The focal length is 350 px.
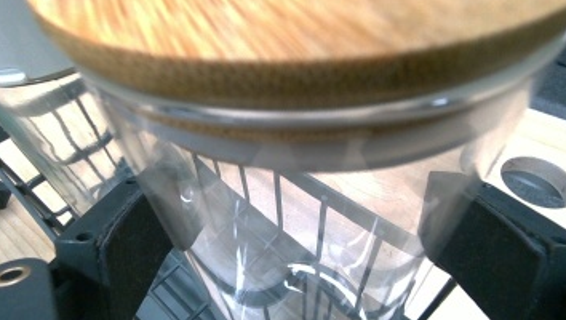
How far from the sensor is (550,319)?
2.62 inches

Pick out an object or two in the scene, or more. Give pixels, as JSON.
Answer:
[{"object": "jar", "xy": [307, 135]}]

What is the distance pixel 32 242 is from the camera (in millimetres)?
241

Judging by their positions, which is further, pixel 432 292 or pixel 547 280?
pixel 432 292

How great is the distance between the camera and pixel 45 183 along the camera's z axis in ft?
0.909

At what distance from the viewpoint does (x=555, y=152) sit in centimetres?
28.6

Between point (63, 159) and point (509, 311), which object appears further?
point (63, 159)

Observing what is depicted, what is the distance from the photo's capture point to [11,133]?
121 mm

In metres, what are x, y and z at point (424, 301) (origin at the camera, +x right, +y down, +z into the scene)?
(0.085, 0.086, 0.211)

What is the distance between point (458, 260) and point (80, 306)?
84 millimetres

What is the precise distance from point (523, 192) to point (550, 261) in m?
0.251

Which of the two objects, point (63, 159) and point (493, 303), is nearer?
point (493, 303)

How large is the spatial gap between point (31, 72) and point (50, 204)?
20.6 centimetres

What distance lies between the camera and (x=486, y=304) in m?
0.077

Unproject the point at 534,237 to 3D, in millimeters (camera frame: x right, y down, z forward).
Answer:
(48, 15, 68)

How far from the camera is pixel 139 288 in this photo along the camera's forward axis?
7.7 centimetres

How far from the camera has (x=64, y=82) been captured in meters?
0.105

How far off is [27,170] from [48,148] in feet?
0.711
